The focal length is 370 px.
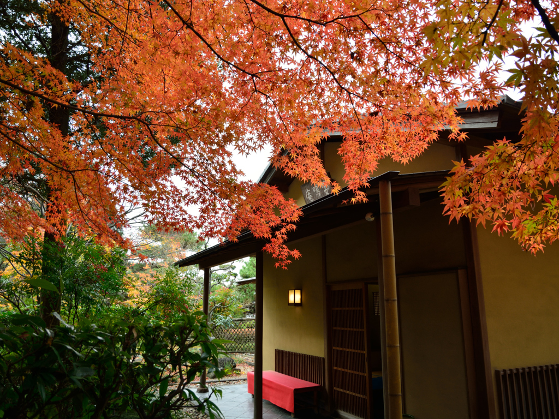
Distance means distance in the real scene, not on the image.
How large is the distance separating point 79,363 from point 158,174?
3483 millimetres

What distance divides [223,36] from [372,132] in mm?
1809

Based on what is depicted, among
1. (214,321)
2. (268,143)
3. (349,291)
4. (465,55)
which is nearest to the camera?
(465,55)

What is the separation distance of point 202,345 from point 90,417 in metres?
0.52

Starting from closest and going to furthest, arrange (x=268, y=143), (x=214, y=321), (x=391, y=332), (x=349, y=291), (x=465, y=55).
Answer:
(x=465, y=55)
(x=391, y=332)
(x=268, y=143)
(x=349, y=291)
(x=214, y=321)

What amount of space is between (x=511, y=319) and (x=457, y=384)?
3.34 ft

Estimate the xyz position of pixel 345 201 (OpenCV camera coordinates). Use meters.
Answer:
(0.73, -0.09, 4.05)

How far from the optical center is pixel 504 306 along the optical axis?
4.41m

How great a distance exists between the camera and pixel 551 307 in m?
4.69

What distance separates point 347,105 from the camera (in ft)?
12.2

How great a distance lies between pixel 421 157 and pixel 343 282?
237 cm

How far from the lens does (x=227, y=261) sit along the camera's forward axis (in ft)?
27.3

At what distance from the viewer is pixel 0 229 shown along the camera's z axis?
6020mm

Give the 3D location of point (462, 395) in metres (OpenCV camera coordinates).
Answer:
(2.08, 2.11, 4.16)

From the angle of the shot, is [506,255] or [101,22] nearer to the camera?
[506,255]

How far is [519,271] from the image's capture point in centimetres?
464

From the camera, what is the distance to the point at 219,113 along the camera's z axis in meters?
3.88

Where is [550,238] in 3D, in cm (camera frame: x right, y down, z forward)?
(273, 29, 370)

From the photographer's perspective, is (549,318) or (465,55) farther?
(549,318)

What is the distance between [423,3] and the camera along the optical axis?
10.7 feet

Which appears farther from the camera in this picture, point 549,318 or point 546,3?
point 549,318

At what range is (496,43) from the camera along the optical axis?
2127mm

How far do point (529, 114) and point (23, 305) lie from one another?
7.56 meters
